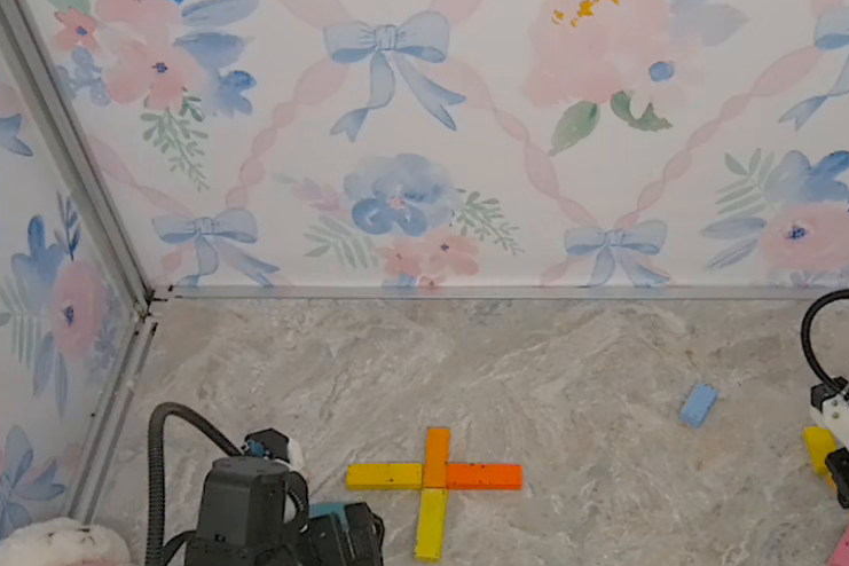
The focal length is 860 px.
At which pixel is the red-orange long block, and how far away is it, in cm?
(460, 474), 102.6 cm
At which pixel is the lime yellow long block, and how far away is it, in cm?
(432, 512), 99.7 cm
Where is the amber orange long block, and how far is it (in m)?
(440, 454), 1.054 m
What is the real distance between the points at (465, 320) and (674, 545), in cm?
42.8
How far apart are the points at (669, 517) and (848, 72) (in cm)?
56.2
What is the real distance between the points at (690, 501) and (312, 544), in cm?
48.4
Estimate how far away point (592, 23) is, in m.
0.956
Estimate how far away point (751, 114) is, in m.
1.046
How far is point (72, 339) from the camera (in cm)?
109.3
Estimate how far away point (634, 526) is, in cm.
99.8
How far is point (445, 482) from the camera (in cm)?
101.8
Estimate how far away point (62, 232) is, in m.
1.072
